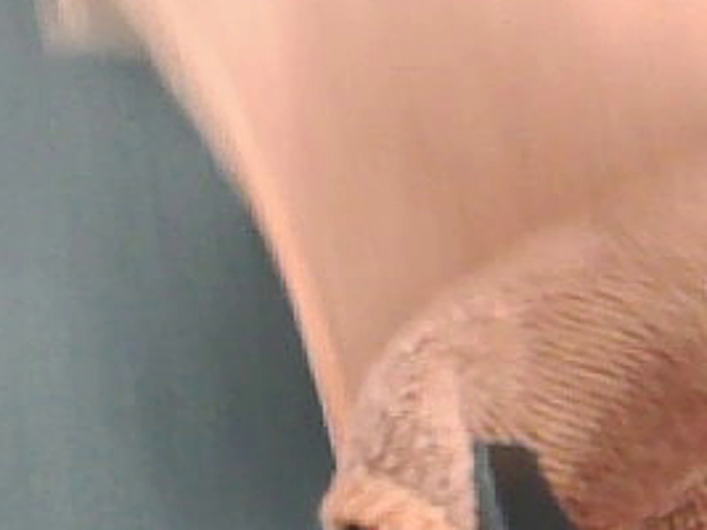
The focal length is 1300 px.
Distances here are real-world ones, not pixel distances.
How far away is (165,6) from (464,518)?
20.2 centimetres

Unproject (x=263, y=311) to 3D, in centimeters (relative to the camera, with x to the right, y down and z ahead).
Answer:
(-1.9, 1.0, 28.0)

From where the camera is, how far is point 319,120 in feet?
0.91

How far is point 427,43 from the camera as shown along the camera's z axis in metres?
0.28

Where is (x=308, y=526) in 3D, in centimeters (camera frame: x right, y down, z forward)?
(-0.9, 5.4, 27.5)

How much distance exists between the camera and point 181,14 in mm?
283

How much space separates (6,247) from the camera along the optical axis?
0.28m

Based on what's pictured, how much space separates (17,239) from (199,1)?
0.06m

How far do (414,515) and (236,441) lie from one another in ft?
0.59

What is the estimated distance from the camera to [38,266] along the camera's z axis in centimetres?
28.4

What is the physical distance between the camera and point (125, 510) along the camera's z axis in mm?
279

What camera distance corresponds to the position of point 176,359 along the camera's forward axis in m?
0.28

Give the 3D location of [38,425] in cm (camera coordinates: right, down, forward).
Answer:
(-6.5, 3.3, 28.1)

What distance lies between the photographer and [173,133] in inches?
11.24

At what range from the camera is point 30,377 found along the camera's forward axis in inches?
11.10
